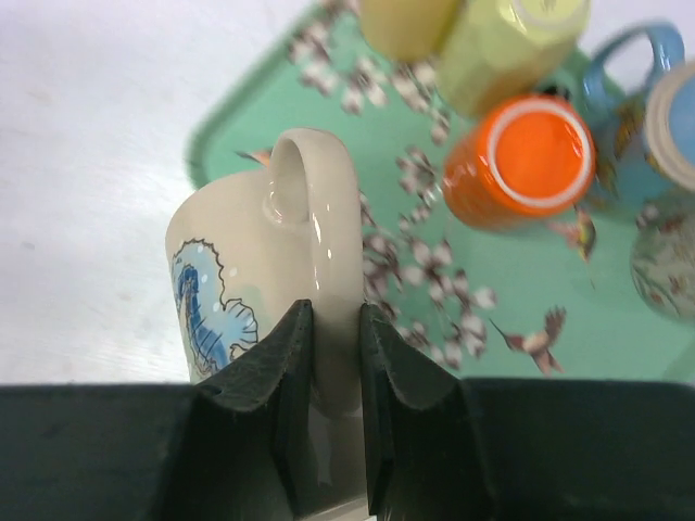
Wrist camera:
Input: If both were identical tools, which would look larger to this wrist camera, the orange cup or the cream mug at (264,239)?
Output: The cream mug.
Input: If the two objects switched spots, which would shift right in the camera's view, the blue mug at (631,178) or the cream mug at (264,239)?
Output: The cream mug.
Input: If the gripper is at the image centre, which way, left or right, must it move in the image to reach the orange cup?
Output: Right.
Input: If you moved straight from the lens to each object at the same pace, which trip, to the orange cup or the cream mug at (264,239), would be quicker?
Output: The cream mug.
Input: Measuring each object's horizontal distance from the right edge of the image, which is farther, the blue mug at (631,178) or the orange cup?
Output: The orange cup.
